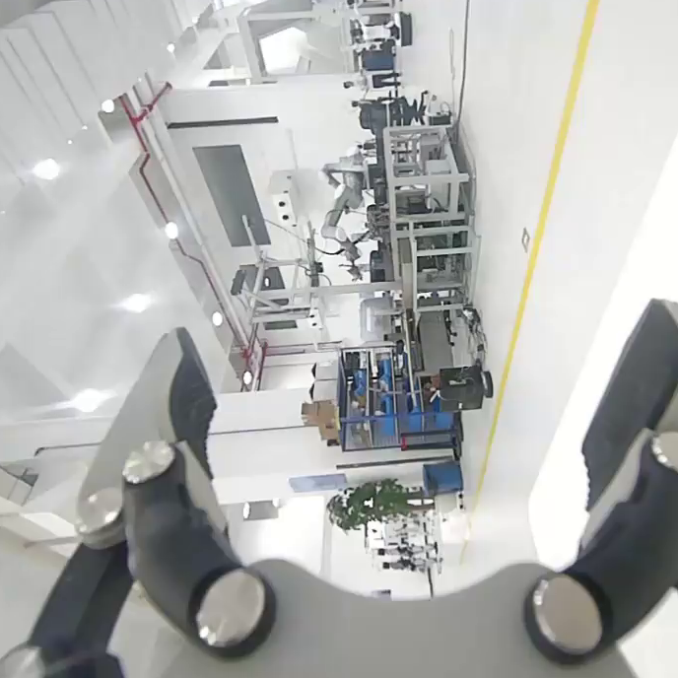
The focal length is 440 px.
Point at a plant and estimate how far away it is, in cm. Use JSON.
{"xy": [372, 501], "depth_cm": 541.4}
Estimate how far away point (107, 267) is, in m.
5.353
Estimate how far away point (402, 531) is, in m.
5.887
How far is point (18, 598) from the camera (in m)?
4.385
